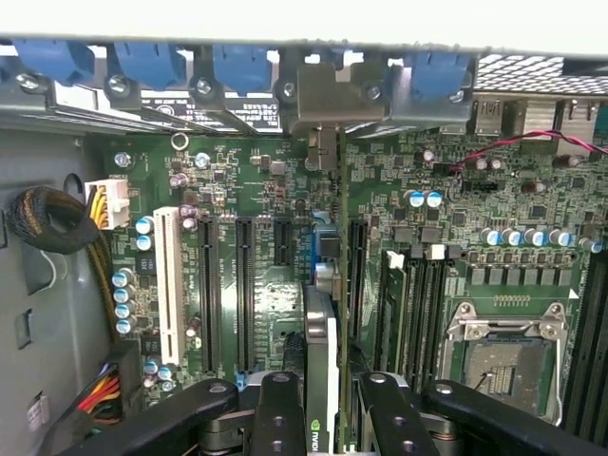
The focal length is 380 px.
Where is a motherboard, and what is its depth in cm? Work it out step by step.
Position in the image: (467, 254)
Edge pixels: (113, 261), (585, 282)
Apparent span = √((585 - 113)² + (282 - 261)²) = 472 px
Physical span ≈ 27.3 cm
Depth = focal length · physical span / apparent span = 380 · 27.3 / 472 = 22.0 cm
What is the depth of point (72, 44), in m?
0.08
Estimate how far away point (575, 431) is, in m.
0.24
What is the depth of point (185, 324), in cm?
21.2
